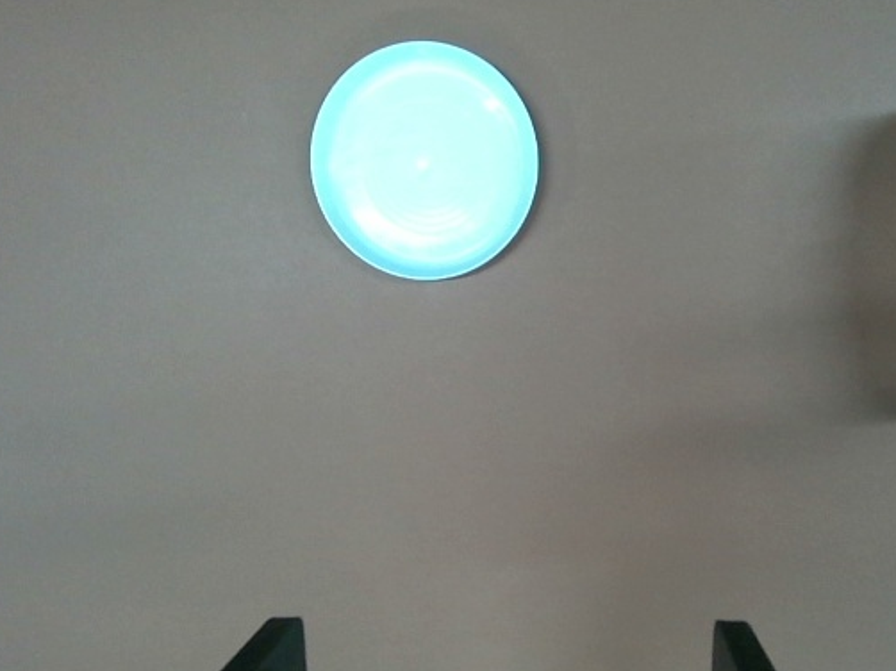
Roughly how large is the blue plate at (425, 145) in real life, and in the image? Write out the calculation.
True span ≈ 18.6 cm
Opposite edges: (424, 41), (424, 279)
Span in pixels = 279 − 41 = 238 px
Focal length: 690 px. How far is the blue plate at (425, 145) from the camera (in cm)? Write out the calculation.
Distance from the camera = focal length × true span / span in pixels = 690 × 18.6 / 238 = 53.9 cm
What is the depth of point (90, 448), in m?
0.626
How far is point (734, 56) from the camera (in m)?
0.552
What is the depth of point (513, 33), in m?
0.553
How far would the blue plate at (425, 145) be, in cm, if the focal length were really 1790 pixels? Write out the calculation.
Distance from the camera = focal length × true span / span in pixels = 1790 × 18.6 / 238 = 139.9 cm
